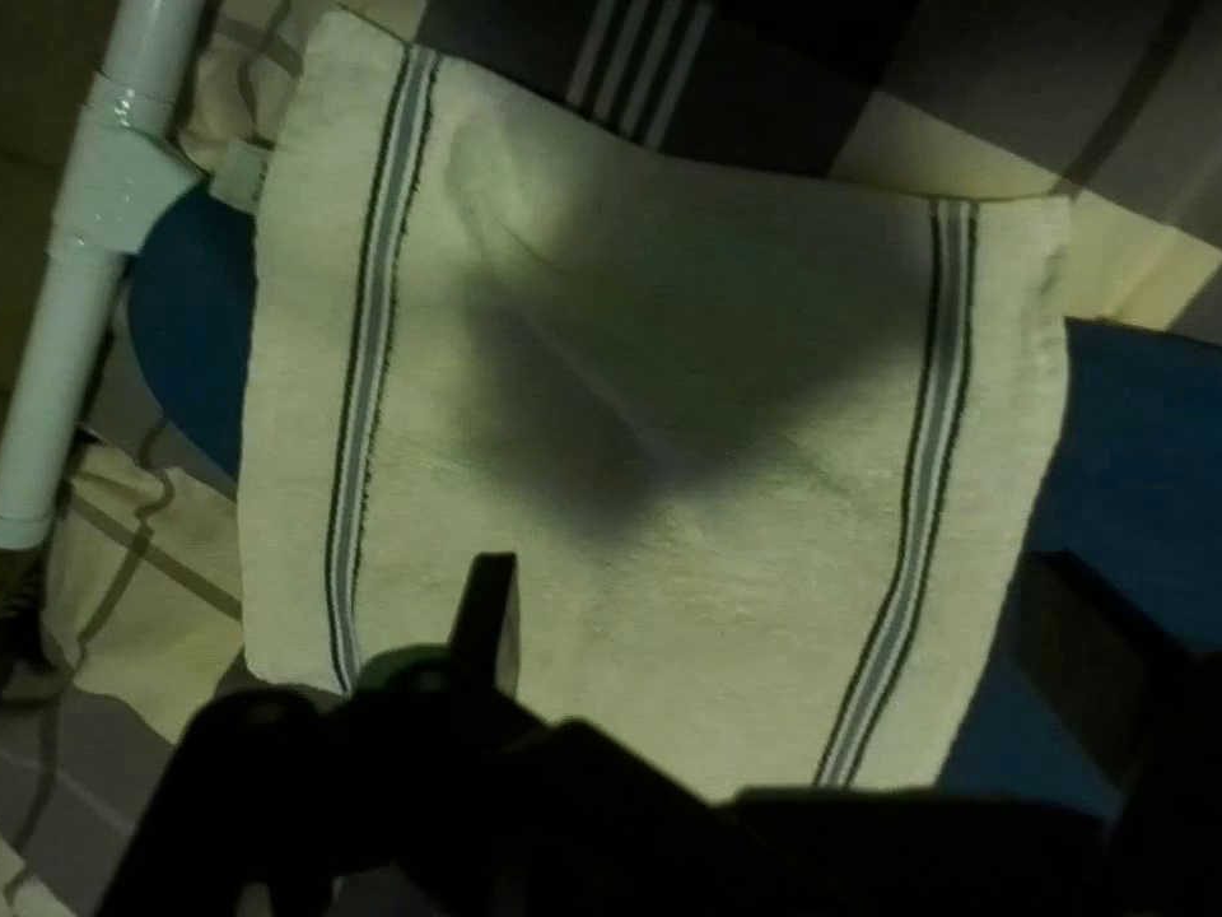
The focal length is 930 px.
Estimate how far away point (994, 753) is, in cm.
40.2
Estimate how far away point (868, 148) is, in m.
0.323
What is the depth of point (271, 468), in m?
0.379
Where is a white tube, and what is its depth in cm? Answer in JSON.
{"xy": [73, 306], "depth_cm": 41.8}
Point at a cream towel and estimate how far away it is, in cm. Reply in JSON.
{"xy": [657, 599], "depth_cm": 36.7}
